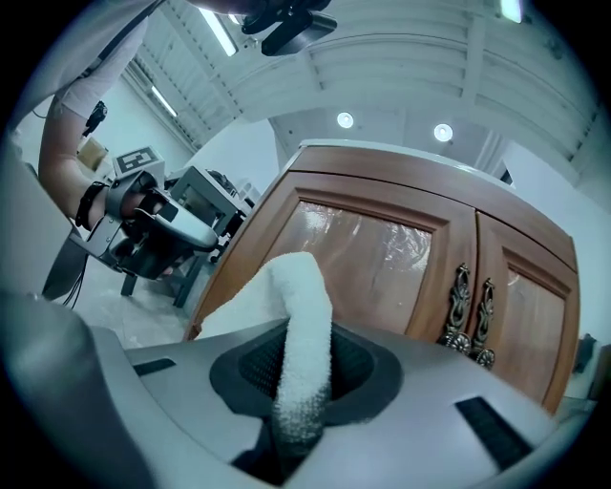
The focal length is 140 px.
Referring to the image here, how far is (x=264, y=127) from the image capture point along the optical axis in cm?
341.6

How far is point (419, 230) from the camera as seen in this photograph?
12.4cm

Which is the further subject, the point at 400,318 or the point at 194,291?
the point at 194,291

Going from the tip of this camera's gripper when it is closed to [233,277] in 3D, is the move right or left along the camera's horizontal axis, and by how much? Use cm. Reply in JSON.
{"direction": "left", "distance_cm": 8.5}

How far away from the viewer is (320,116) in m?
4.635

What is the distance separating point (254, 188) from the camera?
4.148 m

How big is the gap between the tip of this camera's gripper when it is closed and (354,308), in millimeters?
49

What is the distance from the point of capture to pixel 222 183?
210.2 centimetres

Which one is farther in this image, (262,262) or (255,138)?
(255,138)

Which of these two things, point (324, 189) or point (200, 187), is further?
point (200, 187)

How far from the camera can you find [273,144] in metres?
4.157

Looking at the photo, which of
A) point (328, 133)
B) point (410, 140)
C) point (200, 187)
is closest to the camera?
point (200, 187)

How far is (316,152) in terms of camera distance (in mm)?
216

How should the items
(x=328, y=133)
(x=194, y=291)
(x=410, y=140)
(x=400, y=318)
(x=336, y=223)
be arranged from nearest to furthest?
(x=400, y=318)
(x=336, y=223)
(x=194, y=291)
(x=410, y=140)
(x=328, y=133)

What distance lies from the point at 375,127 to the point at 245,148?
4707 mm

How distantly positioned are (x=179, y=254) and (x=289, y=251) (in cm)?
13.5

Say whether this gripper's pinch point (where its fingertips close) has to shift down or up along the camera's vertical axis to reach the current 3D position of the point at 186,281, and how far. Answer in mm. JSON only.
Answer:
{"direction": "down", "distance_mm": 168}

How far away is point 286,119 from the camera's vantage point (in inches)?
205.23

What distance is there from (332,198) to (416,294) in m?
0.135

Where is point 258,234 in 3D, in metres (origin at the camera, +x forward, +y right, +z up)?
(0.177, -0.064, 0.013)

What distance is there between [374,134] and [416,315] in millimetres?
6707

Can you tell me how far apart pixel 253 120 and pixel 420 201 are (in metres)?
3.692

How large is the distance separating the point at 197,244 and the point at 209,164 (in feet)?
10.821

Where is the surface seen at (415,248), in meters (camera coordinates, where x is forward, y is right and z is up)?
(0.119, 0.102, -0.004)

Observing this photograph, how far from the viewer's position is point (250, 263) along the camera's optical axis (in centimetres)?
16.4

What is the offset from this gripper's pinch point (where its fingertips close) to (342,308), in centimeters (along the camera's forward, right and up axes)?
(1.5, 3.7, -0.4)

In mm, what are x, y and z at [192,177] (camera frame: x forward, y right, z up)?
(585, -603, 351)
